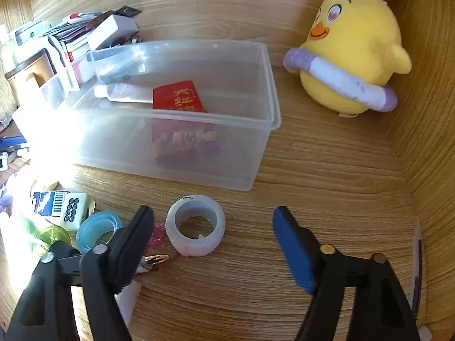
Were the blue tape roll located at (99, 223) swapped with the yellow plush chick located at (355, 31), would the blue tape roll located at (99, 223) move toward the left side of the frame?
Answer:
no
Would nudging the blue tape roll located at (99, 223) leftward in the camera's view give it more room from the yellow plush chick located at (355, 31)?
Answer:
yes
